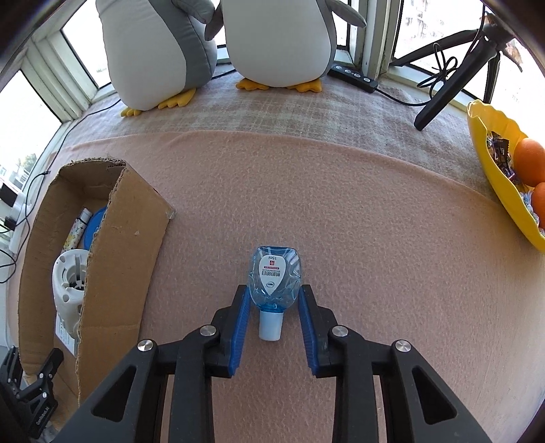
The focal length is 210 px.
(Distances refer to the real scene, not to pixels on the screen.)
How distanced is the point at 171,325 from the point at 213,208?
9.4 centimetres

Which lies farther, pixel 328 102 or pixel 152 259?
pixel 328 102

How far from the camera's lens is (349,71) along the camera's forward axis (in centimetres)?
19.7

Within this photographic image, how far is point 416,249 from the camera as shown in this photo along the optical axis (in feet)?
0.417

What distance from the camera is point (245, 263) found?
0.138 metres

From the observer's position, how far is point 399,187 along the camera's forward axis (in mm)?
145

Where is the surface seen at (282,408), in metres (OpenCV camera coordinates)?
(0.006, 0.111, 0.103)

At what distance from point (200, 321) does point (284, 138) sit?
0.162 meters

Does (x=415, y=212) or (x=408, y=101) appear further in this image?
(x=408, y=101)

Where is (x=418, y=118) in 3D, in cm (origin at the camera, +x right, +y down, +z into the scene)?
(15.8, -12.9, 16.2)

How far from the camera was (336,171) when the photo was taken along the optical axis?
0.155 meters

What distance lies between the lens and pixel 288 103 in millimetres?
194

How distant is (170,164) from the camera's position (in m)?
0.179

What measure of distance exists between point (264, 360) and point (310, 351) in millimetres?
55

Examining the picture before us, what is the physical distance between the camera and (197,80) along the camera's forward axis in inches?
8.00

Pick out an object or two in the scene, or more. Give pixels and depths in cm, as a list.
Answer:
- bottle (275, 279): 11.0 cm

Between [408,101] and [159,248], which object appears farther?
[408,101]

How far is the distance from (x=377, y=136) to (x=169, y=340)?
248 mm
